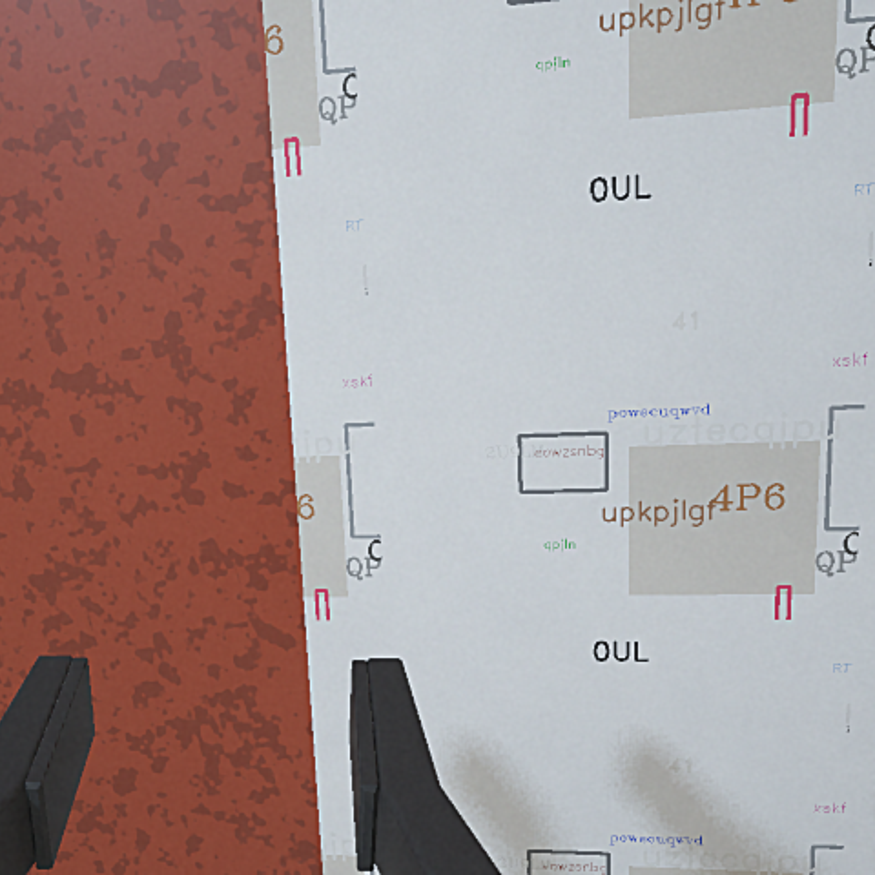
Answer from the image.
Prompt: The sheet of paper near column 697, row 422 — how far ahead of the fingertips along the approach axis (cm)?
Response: Approximately 7.6 cm

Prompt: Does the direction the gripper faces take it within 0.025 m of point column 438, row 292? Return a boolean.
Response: False

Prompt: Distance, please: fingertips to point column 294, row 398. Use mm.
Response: Approximately 90 mm

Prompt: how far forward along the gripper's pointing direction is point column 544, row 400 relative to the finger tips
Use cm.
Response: Approximately 8.2 cm

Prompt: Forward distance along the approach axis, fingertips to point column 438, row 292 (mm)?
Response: Approximately 89 mm

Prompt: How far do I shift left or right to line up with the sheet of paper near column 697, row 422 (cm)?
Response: Right 8.8 cm

